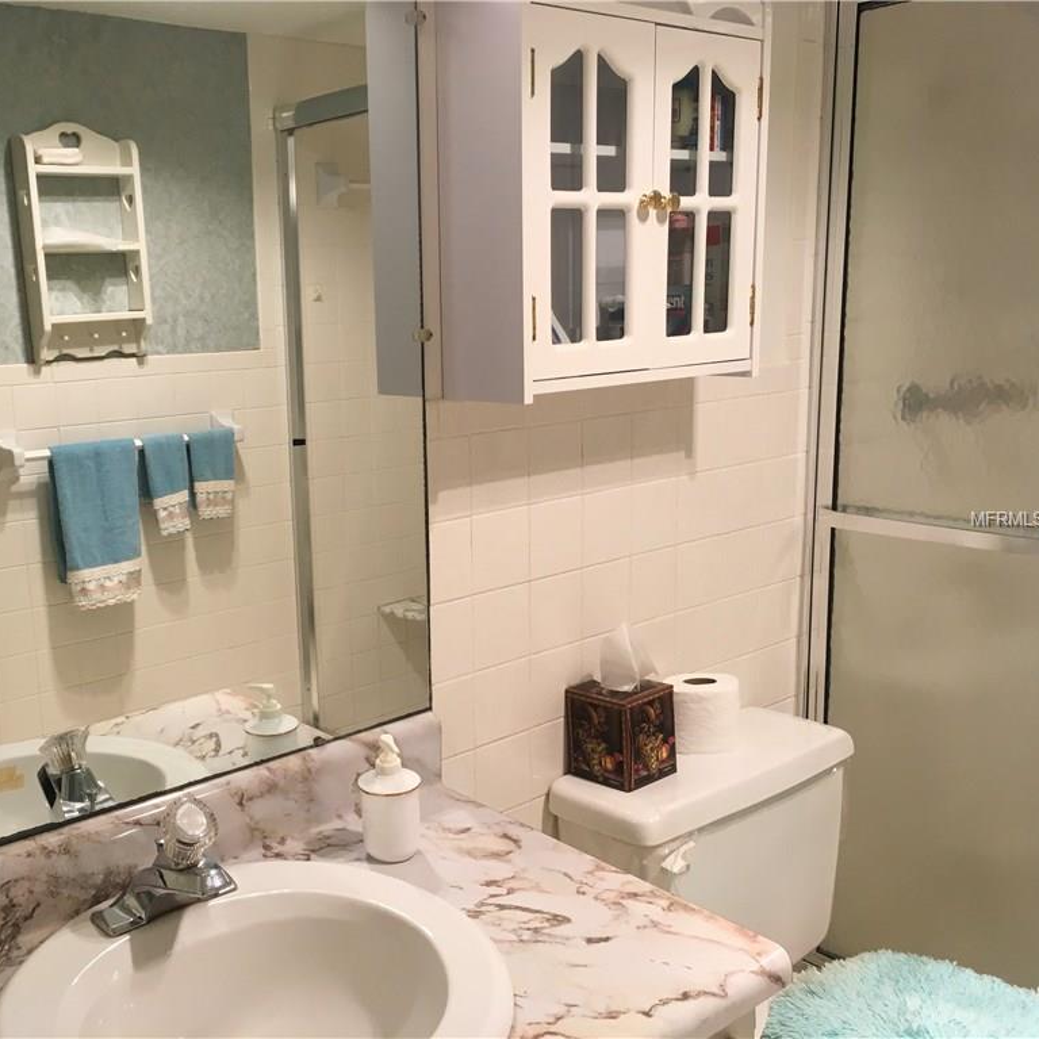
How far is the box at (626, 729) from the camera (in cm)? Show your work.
Opposite edges: (639, 681), (639, 788)
Actual size ≈ 15.6 cm
Apparent size = 788 − 681 = 107 px
Focal length ≈ 1160 px
Depth = focal length × actual size / apparent size = 1160 × 15.6 / 107 = 169.1 cm
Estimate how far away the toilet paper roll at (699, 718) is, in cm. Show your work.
Opposite edges: (703, 672), (703, 753)
Actual size ≈ 12.6 cm
Apparent size = 753 − 672 = 81 px
Depth = focal length × actual size / apparent size = 1160 × 12.6 / 81 = 180.4 cm
